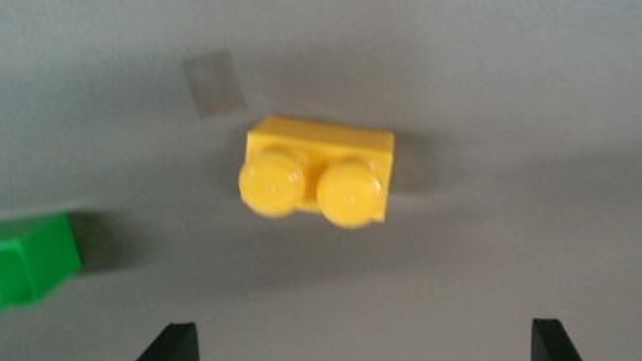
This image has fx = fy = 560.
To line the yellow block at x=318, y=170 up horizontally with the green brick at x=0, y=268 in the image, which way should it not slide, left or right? Right
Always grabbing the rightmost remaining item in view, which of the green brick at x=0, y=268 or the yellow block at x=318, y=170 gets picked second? The green brick
